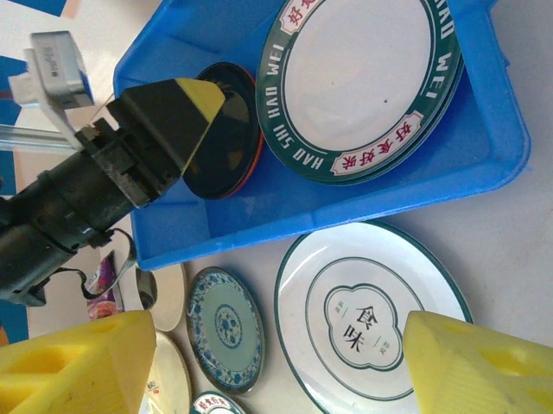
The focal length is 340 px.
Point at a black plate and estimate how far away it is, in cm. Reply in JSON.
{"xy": [226, 130], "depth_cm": 36.9}
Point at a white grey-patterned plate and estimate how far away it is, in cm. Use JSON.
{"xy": [372, 318], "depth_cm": 27.8}
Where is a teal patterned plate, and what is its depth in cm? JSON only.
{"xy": [225, 328], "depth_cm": 41.9}
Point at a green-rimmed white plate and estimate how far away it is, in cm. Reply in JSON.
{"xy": [359, 82], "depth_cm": 27.1}
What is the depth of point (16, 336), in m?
0.650
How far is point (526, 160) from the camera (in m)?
0.134
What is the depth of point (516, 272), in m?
0.211
